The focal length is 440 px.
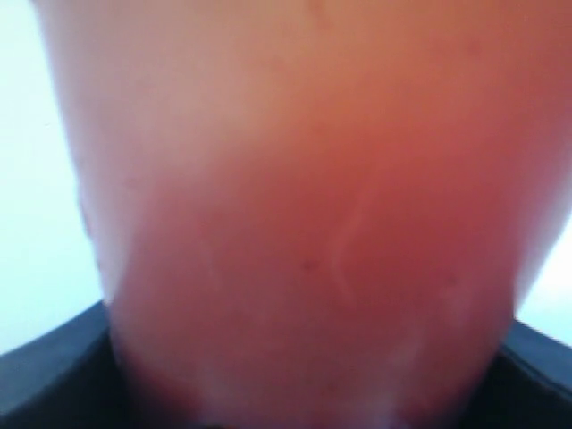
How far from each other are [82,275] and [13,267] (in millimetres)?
30

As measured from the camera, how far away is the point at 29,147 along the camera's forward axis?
24.0cm

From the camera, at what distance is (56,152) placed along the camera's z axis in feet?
0.781

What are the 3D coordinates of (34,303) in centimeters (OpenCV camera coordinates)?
(-10.0, 4.4, 17.8)

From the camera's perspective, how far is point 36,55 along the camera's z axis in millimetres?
302

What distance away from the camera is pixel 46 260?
192 mm

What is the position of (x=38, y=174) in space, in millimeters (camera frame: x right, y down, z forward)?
(-125, -10, 227)

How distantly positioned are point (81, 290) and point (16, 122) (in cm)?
12.9

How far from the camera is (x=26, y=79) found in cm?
28.3

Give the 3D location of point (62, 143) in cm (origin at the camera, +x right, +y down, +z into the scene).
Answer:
(-12.2, -2.8, 24.3)

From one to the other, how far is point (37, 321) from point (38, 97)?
15.5cm

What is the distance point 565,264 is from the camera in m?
0.193

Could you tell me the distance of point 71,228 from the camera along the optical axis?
20.4 centimetres

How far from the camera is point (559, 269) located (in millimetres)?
191

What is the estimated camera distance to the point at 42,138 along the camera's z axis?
0.806ft
